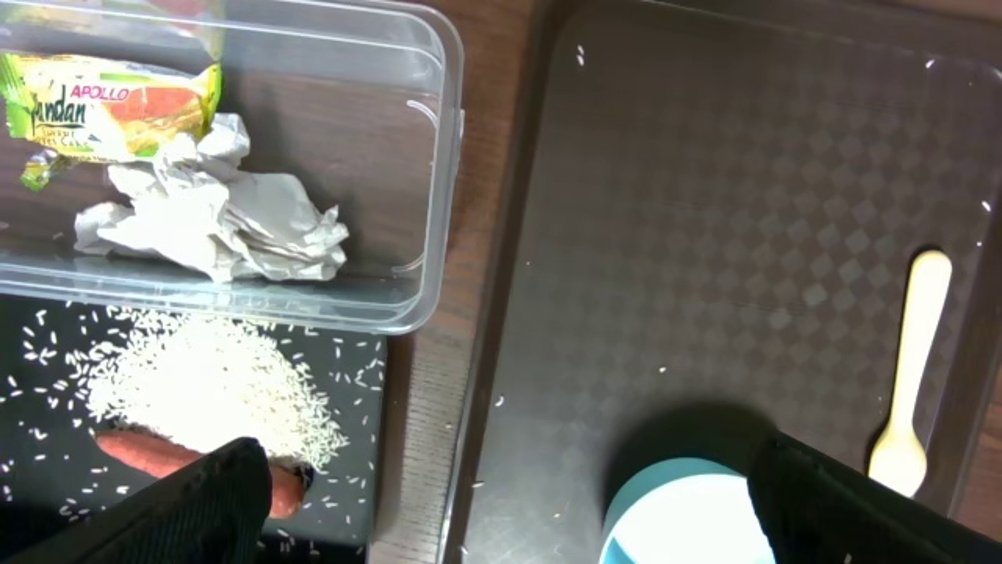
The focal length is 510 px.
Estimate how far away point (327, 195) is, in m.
0.302
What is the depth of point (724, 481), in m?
0.286
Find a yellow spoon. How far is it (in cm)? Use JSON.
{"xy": [896, 459], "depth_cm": 30.7}
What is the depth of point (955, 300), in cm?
30.3
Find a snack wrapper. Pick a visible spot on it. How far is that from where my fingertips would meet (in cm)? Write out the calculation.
Where the fingertips would meet: pixel (499, 462), depth ≈ 9.5 cm
Snack wrapper: pixel (102, 108), depth ≈ 27.7 cm
Ahead = object depth − fingertip depth = 27.7 − 9.5 = 18.2 cm
Right of the fingertips ≈ -22.1 cm
Down from the fingertips ≈ -12.9 cm
Straight-line distance = √(ahead² + right² + down²) = √(18.2² + (-22.1)² + (-12.9)²) = 31.4 cm
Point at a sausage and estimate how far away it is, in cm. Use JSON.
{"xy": [136, 448], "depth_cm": 31.0}
